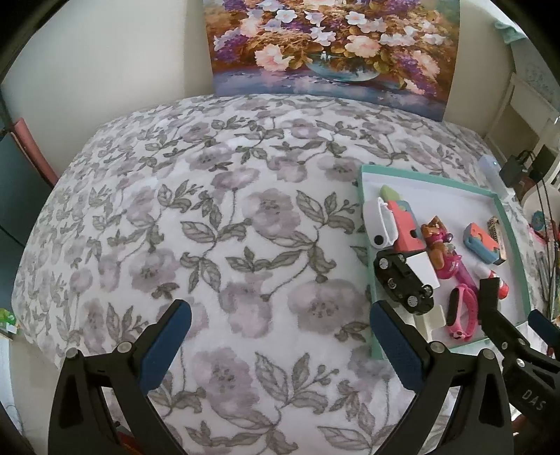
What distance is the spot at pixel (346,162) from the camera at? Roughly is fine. 0.29 m.
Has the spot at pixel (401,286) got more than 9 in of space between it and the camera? Nope.
